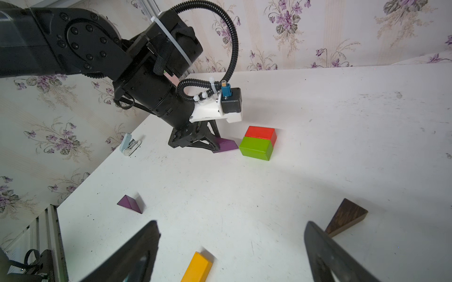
The red block at <266, 133> sits 252 mm from the gripper's fingertips.
